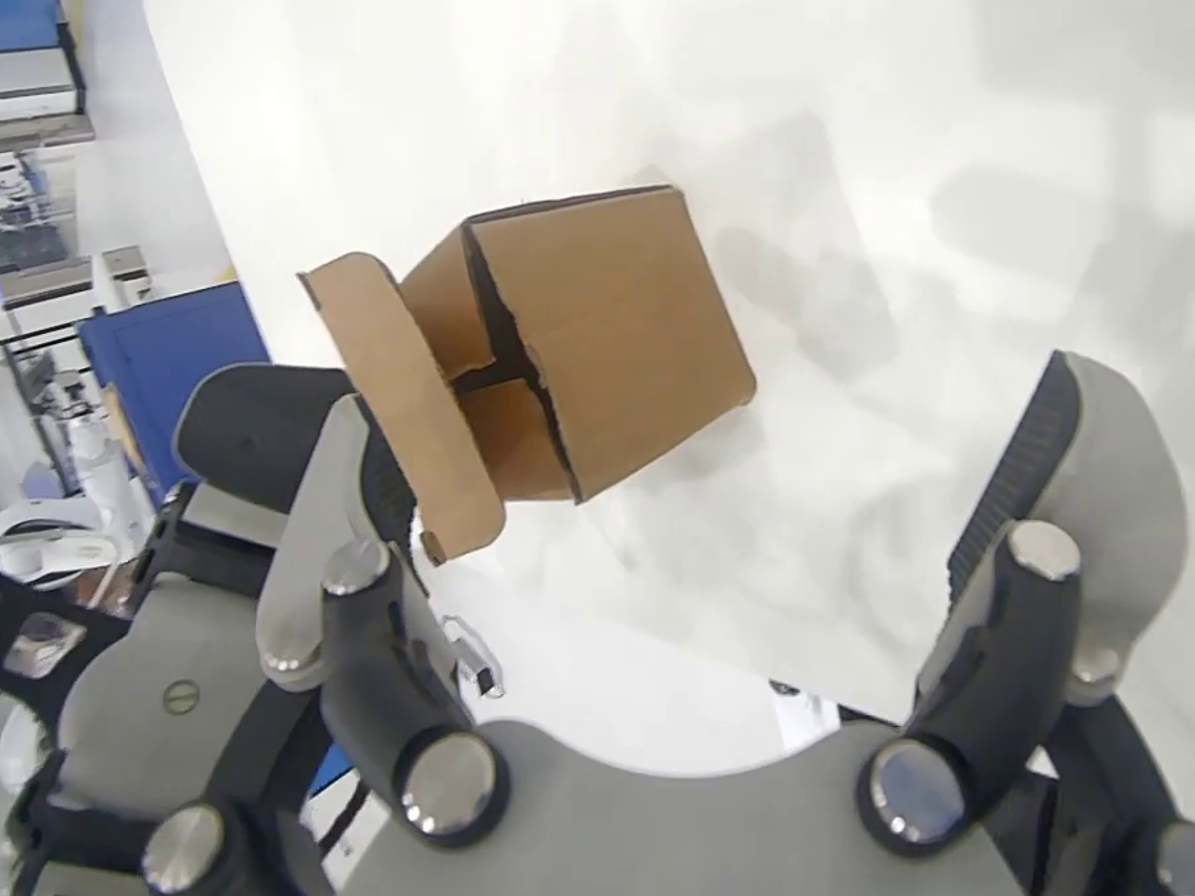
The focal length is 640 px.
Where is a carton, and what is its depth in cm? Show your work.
Pixel: (603, 322)
Edge pixels: (481, 215), (606, 488)
Apparent span = sqrt((606 - 481)^2 + (488 - 215)^2) = 300 px
Real span: about 7.8 cm
Distance = focal length * real span / apparent span = 640 * 7.8 / 300 = 16.6 cm
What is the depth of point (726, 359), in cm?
21.3
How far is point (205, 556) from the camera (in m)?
0.17
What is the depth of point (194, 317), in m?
1.14
